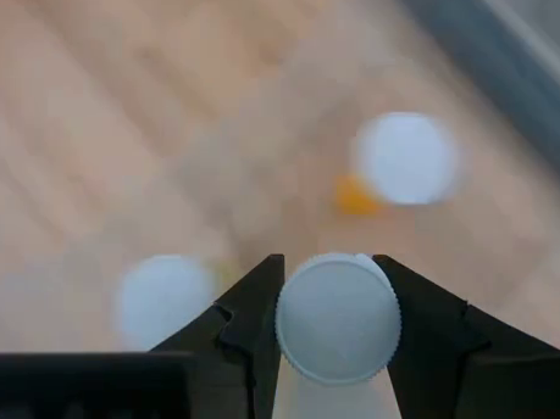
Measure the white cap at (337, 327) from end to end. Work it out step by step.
True span ≈ 2.2 cm
Endpoints: (337, 253), (337, 384)
Span in pixels = 384 − 253 = 131 px
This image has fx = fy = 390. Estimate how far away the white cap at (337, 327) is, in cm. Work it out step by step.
Depth = focal length × true span / span in pixels = 390 × 2.2 / 131 = 6.5 cm
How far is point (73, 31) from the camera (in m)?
0.170
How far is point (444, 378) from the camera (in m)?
0.066
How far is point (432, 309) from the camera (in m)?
0.072
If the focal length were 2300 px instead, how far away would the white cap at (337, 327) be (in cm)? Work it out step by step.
Depth = focal length × true span / span in pixels = 2300 × 2.2 / 131 = 38.6 cm
